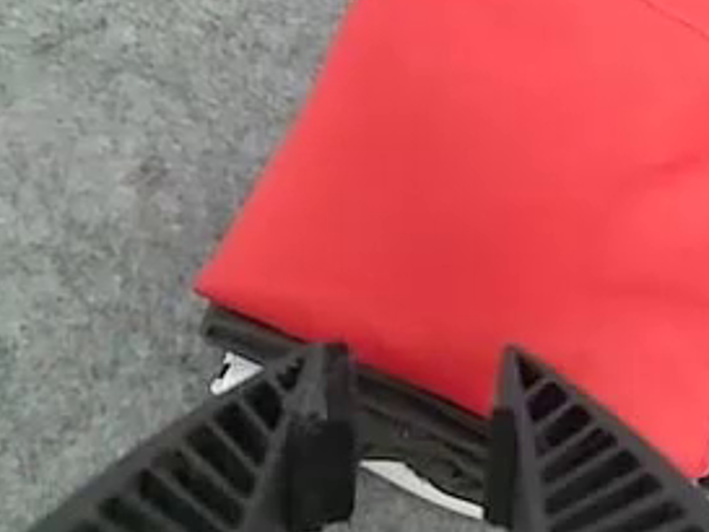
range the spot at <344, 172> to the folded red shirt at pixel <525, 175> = 5.1 centimeters.
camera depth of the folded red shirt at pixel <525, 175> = 32.4 centimeters.
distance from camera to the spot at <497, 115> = 32.8 centimeters.
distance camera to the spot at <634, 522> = 10.3 centimeters.
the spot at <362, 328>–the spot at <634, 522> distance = 20.1 centimeters.
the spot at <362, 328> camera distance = 30.3 centimeters.
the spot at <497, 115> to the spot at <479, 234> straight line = 3.7 centimeters.
